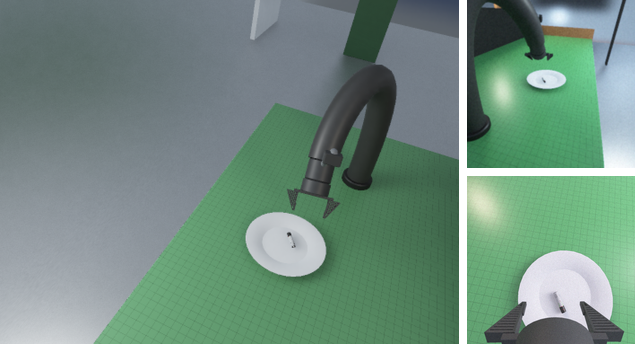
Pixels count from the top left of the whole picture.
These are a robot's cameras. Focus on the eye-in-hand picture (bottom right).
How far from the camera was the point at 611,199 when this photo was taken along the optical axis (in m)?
0.345

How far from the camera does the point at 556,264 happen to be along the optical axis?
0.273 m

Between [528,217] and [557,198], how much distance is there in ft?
0.349

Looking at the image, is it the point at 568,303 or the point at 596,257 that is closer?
the point at 568,303

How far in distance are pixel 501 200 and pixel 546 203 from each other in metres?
0.127

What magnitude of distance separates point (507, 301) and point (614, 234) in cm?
31.2

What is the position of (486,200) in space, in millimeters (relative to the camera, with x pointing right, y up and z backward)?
(-181, 166, -329)

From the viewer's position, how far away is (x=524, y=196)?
13.29 inches

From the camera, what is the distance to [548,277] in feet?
0.882

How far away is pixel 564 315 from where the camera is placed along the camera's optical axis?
0.810 feet

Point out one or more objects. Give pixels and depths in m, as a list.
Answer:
- plate [569, 285]: 0.265 m
- battery [559, 302]: 0.244 m

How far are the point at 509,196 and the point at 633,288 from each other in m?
0.403

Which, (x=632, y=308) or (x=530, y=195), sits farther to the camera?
(x=530, y=195)

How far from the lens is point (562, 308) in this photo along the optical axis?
9.48 inches

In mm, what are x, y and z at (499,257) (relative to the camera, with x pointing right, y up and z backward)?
(-124, 5, -283)

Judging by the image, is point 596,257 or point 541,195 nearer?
point 596,257

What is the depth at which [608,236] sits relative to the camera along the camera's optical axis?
309mm

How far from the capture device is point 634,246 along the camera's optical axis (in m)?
0.304
